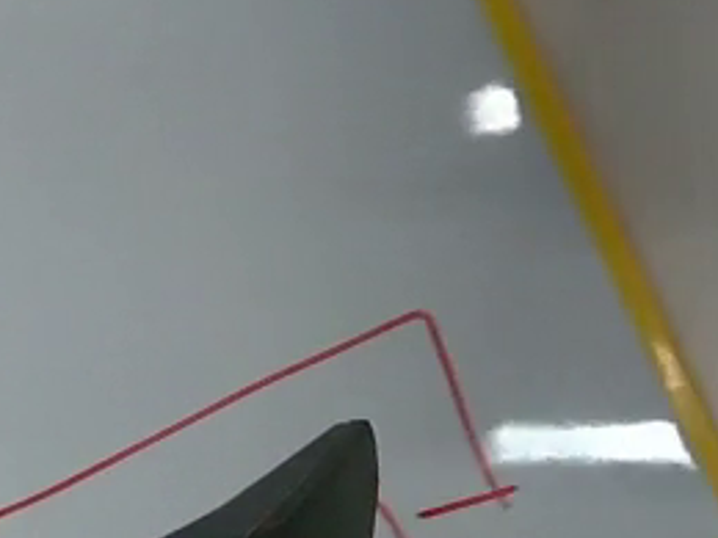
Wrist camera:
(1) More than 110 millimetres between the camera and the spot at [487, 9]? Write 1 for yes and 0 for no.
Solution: 1
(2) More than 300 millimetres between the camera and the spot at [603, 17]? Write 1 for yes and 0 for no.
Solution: 0
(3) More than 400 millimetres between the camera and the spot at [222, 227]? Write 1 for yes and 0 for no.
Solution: 0
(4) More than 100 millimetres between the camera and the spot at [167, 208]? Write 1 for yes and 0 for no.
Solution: 1
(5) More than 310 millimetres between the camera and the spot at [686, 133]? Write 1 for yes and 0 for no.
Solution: 0
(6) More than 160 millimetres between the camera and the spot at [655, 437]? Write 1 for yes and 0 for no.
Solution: 1
